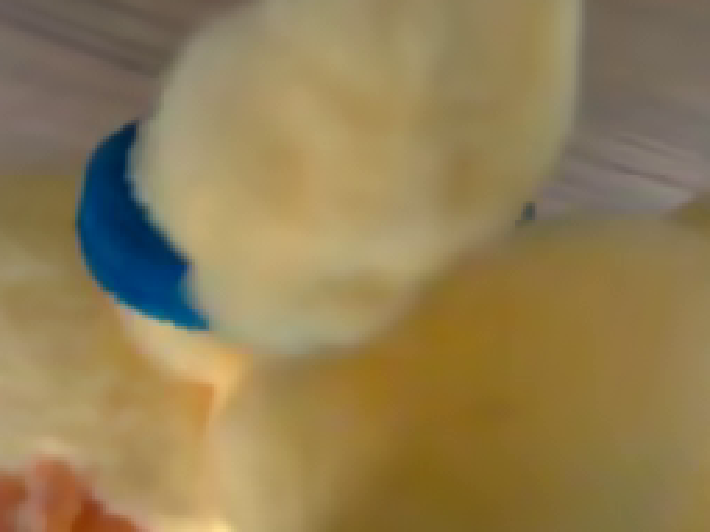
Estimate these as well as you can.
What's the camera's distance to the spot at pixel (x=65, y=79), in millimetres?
220 mm
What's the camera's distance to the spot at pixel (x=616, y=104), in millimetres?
211 mm
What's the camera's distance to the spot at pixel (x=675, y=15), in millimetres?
200 mm
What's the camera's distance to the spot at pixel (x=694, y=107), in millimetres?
210 mm
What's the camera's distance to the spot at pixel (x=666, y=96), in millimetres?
209 mm
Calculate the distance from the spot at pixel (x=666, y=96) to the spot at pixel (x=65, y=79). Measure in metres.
0.14 m
